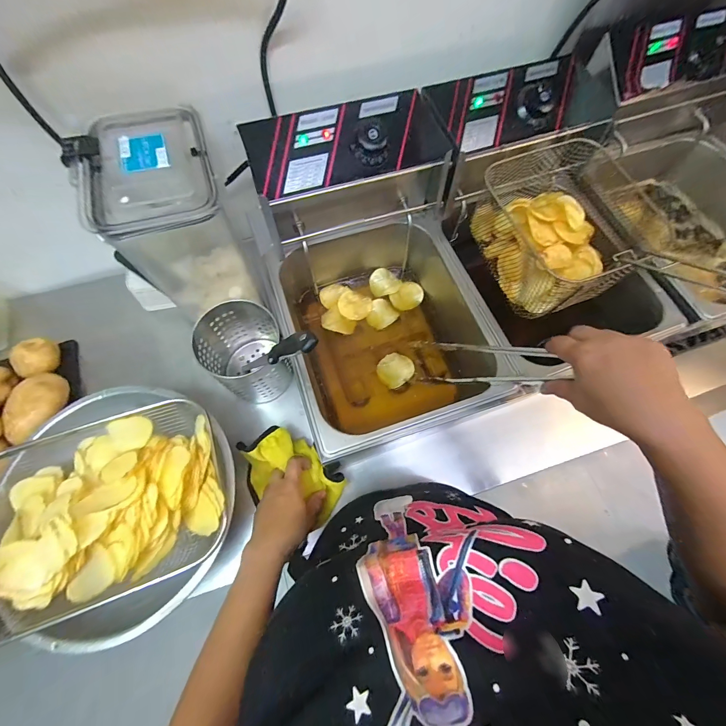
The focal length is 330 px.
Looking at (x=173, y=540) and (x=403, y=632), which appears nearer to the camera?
(x=403, y=632)

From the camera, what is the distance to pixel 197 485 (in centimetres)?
41.4

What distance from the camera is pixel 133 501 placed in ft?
1.272

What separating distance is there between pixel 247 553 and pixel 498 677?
301mm

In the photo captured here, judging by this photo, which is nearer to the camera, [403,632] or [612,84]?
[403,632]

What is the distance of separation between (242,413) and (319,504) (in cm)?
19.7

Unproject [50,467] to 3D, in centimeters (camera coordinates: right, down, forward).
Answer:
(-41.6, 13.9, 43.6)

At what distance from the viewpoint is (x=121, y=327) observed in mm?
850

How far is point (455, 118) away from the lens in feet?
1.449

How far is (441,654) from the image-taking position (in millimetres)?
179

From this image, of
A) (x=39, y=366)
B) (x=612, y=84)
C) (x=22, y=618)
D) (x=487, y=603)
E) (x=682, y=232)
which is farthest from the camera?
(x=682, y=232)

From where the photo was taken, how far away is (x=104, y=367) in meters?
0.805

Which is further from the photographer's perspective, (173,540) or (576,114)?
(576,114)

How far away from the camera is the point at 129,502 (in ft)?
1.269

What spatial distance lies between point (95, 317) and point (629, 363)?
102.9 cm

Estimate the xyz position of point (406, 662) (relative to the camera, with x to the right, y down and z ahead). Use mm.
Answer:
(24, 163, 179)

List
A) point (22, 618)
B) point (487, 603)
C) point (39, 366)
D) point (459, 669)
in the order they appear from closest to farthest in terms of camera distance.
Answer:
point (459, 669), point (487, 603), point (22, 618), point (39, 366)

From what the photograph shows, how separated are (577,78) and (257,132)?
0.461 metres

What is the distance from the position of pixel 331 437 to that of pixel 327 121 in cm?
39.9

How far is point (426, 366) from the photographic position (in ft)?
1.764

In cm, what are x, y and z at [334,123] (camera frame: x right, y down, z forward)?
(-3.6, -30.6, 42.0)

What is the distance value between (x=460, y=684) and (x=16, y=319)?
92.1cm

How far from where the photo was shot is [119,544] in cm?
38.9
